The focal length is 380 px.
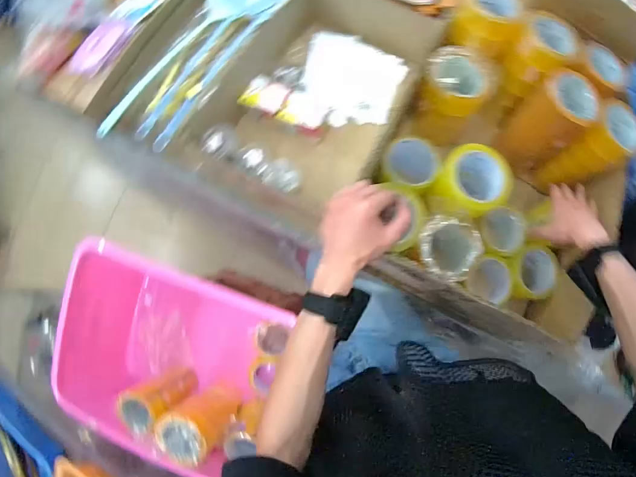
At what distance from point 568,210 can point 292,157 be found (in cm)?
46.6

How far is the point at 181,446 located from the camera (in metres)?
0.57

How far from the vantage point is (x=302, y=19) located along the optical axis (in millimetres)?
653

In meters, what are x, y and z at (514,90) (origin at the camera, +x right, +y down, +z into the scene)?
(0.312, -0.245, 0.512)

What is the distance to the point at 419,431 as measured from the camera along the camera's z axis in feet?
1.06

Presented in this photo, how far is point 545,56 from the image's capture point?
0.44 m

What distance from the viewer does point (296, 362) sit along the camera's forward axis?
15.35 inches

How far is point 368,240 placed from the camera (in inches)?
16.12

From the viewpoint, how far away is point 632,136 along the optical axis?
1.278 feet

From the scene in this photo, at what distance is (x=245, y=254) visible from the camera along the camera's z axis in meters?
1.29

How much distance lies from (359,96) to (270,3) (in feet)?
0.93

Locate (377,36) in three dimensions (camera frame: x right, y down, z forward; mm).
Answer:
(107, -395, 645)

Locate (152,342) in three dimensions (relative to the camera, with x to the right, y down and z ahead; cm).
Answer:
(-45.5, 27.8, 91.6)

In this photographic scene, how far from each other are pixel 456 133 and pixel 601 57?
0.30 meters

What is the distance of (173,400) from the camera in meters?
0.71
